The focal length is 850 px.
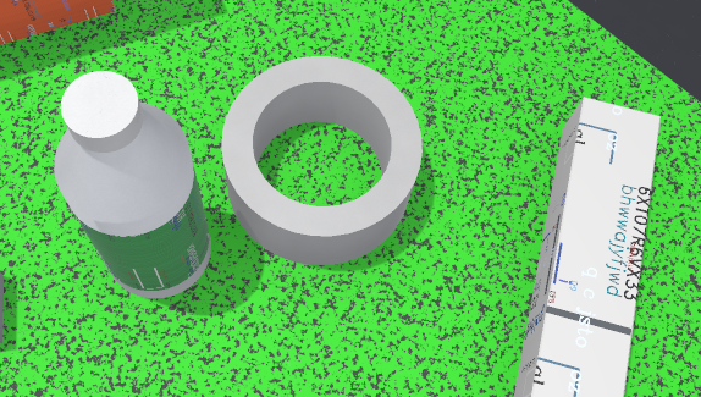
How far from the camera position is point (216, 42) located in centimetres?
54.1

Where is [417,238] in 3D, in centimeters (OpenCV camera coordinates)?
(3.9, 2.3, 49.9)

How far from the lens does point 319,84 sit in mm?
483

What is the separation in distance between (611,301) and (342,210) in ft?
0.483

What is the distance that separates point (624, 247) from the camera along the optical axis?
46.1cm

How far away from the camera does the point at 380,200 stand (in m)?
0.454

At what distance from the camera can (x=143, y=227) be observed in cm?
37.7

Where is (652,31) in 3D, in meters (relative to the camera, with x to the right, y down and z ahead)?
(0.548, -0.304, 1.569)

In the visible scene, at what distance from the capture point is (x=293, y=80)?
1.573ft

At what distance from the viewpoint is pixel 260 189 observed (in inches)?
17.80

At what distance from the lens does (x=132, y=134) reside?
0.336 m

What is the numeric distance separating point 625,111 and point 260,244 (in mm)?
223

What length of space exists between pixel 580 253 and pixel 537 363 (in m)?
0.065

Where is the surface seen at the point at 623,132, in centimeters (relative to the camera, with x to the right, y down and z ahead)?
(15.4, -3.7, 48.9)

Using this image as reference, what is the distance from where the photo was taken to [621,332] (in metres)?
0.443
